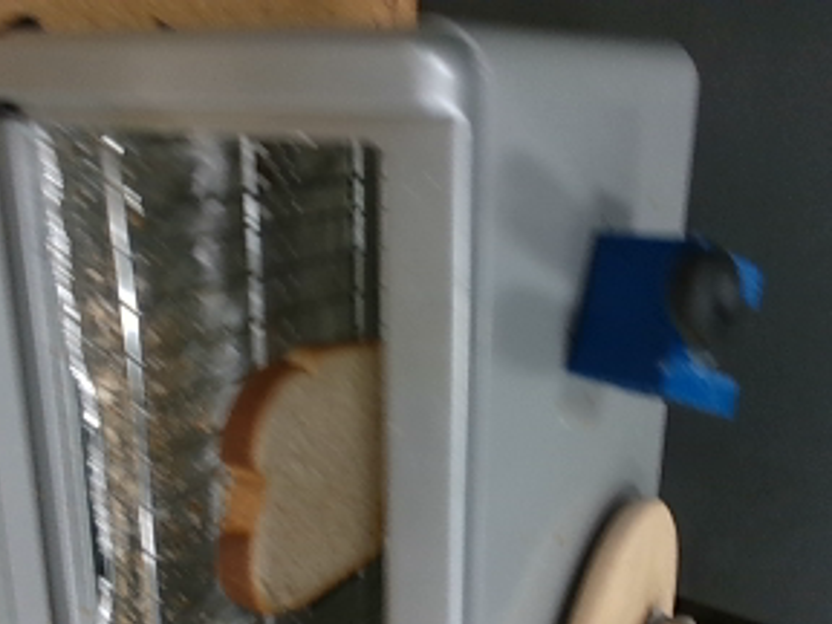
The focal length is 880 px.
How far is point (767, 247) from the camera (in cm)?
51.2
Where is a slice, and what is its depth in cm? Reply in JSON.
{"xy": [304, 429], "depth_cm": 35.3}
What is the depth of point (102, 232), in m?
0.341
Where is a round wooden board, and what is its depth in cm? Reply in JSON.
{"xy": [631, 576], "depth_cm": 35.4}
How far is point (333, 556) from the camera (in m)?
0.385
